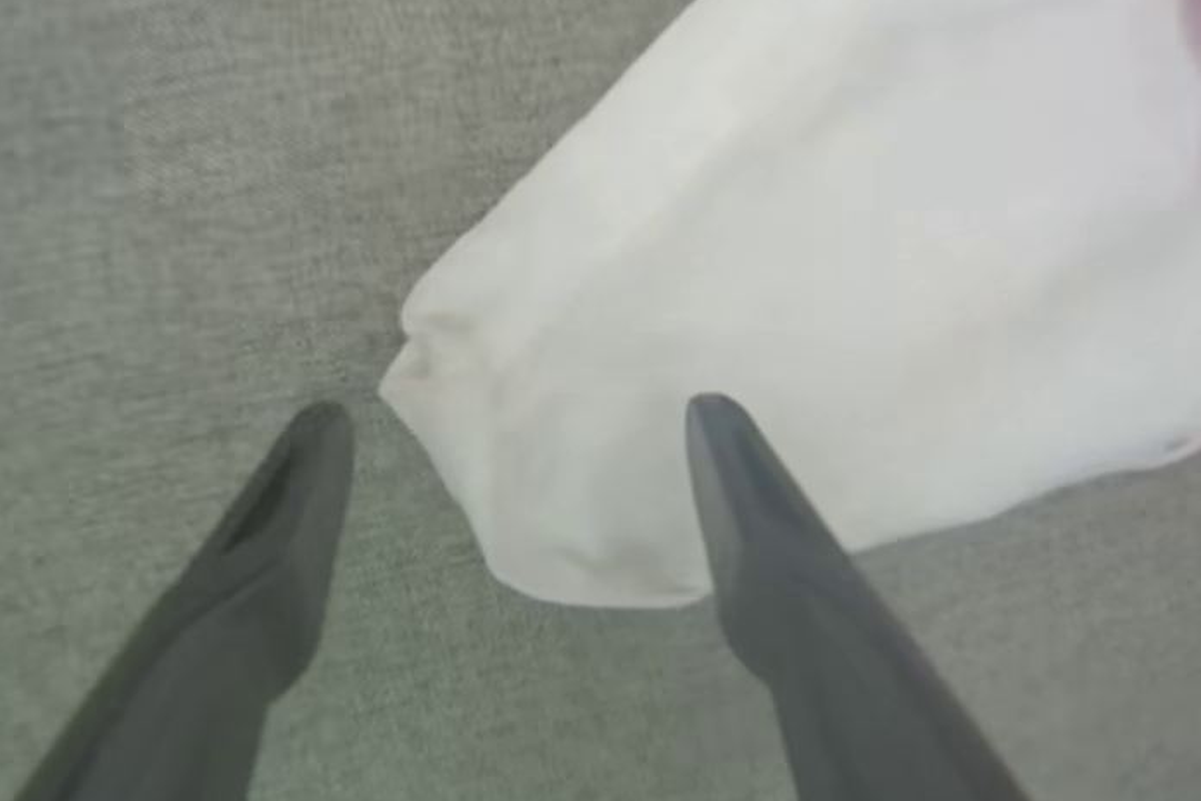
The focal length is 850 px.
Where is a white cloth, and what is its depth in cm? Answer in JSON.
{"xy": [877, 223], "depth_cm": 12.6}
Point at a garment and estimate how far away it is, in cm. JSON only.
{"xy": [1075, 180], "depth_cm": 13.0}
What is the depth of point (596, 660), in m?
0.129
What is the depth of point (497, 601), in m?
0.127
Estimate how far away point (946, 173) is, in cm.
12.8
